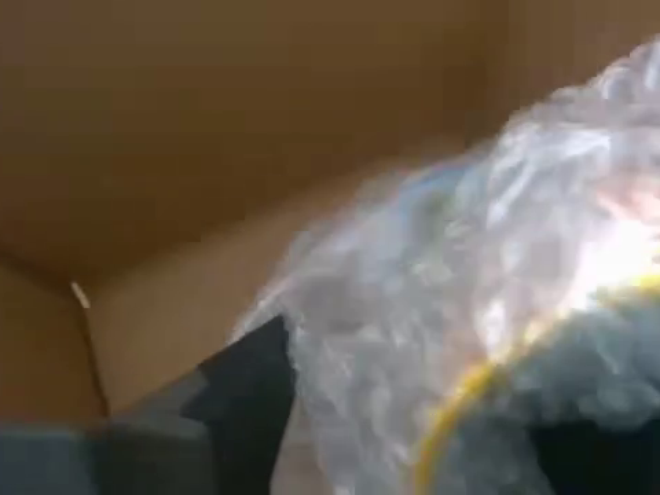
Input: please estimate depth for pixel (x=418, y=135)
I need it in centimetres. Roughly is fine. Number only.
Output: 28
Input: From where this photo was taken, how far away is pixel (x=10, y=73) (centimetres)? Roughly is fine. Number only.
Output: 16
Input: Need depth of pixel (x=362, y=136) from the camera. I need it in centimetres. Roughly is fine. Number only.
Output: 26
Input: Is it pixel (x=81, y=116) or pixel (x=260, y=267) that's closer to the camera?
Output: pixel (x=81, y=116)
